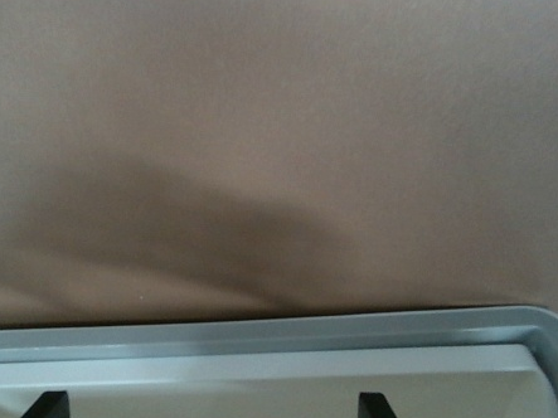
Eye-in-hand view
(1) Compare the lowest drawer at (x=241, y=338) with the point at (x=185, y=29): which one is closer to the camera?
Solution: point at (x=185, y=29)
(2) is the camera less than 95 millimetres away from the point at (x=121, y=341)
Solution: no
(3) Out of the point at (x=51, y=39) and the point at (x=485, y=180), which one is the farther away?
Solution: point at (x=485, y=180)
